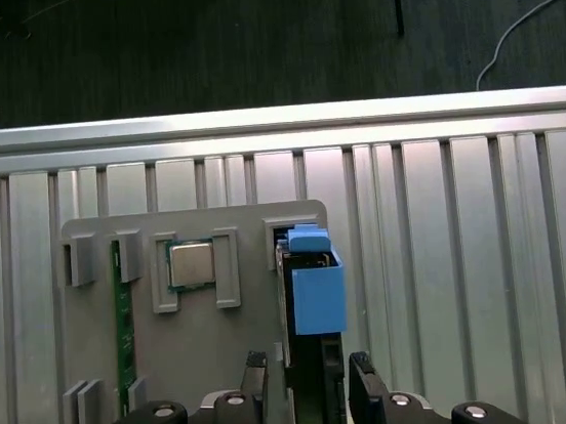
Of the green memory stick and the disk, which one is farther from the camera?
The green memory stick
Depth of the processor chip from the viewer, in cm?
29.8 cm
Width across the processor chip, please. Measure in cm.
3.2 cm
